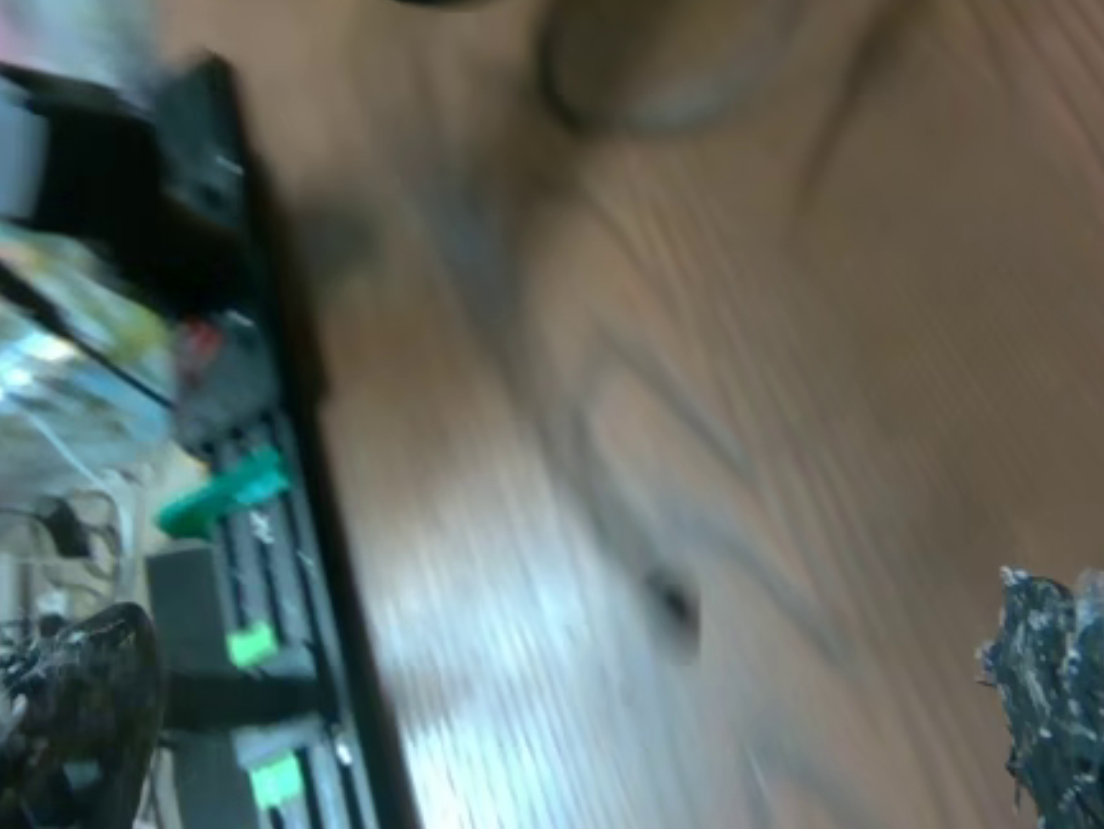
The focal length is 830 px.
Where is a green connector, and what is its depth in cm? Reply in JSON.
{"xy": [253, 480], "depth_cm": 43.6}
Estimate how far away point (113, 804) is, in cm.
8.3
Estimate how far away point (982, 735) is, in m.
0.303
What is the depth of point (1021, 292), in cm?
35.0
